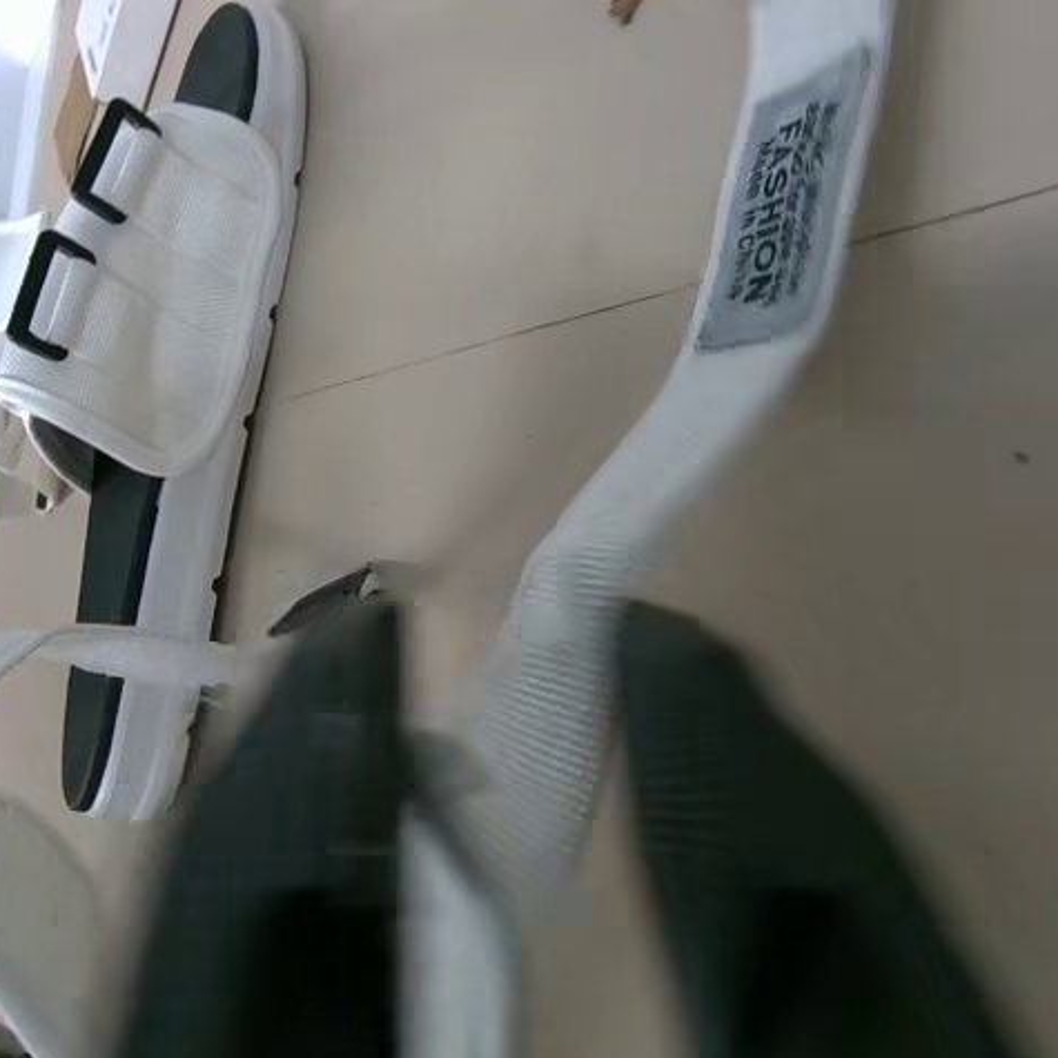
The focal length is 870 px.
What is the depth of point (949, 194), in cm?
11.1
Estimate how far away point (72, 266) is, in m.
0.229
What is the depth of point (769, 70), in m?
0.126
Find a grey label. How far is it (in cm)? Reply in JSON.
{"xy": [778, 239], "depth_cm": 12.0}
